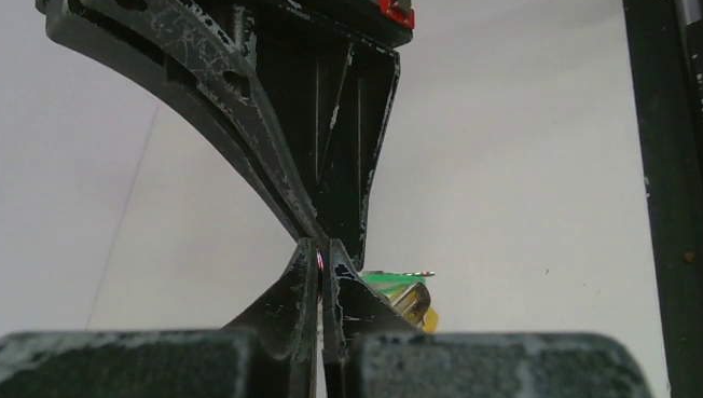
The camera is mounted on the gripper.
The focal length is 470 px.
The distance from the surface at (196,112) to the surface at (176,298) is 0.49 m.
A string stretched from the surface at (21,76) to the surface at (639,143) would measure 0.74 m.
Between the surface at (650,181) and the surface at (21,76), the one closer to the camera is the surface at (650,181).
